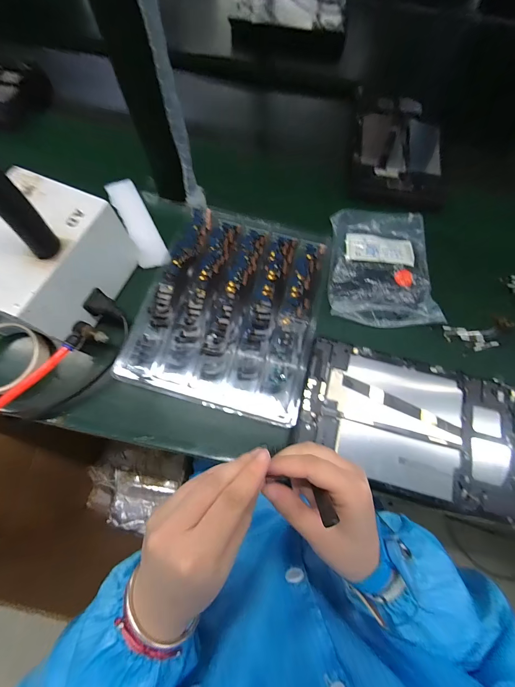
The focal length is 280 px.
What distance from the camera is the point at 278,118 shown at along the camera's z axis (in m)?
0.939

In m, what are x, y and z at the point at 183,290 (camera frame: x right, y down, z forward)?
(-0.097, -0.069, 0.369)

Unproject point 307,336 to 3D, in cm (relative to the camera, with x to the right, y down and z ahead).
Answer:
(6.3, -0.8, 35.9)

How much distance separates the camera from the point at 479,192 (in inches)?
33.32

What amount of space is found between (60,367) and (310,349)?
0.315 metres

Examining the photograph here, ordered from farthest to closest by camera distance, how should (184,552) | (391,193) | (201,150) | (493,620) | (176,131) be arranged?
(201,150) > (391,193) > (176,131) > (493,620) > (184,552)

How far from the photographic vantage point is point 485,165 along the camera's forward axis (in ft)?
2.763

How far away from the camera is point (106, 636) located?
19.8 centimetres

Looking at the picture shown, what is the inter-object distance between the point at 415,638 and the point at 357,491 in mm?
137

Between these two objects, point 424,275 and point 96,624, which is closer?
point 96,624

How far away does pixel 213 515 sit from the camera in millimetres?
173

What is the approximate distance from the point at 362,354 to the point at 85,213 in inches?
13.92

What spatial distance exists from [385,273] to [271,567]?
38.8cm

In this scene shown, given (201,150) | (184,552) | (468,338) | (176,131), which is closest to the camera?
(184,552)

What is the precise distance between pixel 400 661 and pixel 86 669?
8.84 inches

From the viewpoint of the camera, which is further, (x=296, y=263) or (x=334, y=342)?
(x=296, y=263)

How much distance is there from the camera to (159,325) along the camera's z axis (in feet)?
1.156

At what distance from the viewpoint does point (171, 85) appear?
30.1 centimetres

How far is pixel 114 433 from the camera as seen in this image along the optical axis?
0.332 metres

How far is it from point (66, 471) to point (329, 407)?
2.815 ft

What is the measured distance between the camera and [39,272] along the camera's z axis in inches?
11.12

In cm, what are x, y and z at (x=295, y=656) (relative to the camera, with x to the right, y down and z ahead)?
(2.9, 23.9, 21.5)

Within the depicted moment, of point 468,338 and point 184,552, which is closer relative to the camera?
point 184,552
